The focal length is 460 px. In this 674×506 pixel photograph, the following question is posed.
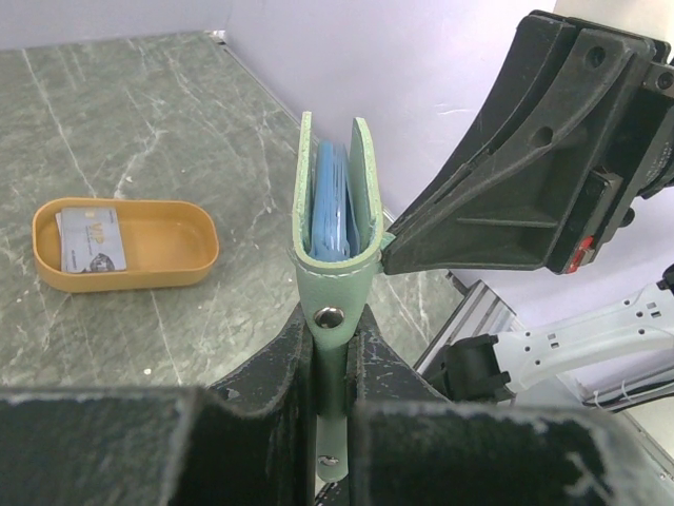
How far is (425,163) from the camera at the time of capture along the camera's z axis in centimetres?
80.2

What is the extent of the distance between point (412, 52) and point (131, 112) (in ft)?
1.453

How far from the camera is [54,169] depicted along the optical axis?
0.577 metres

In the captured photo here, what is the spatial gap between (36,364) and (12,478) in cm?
50.6

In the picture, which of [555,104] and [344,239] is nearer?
[344,239]

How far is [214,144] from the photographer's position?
2.383ft

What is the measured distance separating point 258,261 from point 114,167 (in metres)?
0.228

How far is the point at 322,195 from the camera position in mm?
110

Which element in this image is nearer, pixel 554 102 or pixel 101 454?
pixel 101 454

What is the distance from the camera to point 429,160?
0.795 meters

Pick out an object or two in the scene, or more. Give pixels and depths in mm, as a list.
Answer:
- mustard tray [176,253]: 582 mm
- pale credit card [91,240]: 511 mm
- card holder [334,200]: 109 mm

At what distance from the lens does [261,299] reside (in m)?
0.606

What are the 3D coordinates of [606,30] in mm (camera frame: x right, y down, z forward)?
(100, -83, 163)

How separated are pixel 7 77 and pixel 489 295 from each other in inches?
31.91

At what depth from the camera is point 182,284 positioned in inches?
21.95

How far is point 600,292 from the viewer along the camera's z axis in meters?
0.717

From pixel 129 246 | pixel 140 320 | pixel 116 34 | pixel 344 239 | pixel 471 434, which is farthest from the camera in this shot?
pixel 116 34

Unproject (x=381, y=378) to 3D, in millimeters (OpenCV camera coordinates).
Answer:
(8, 23, 83)
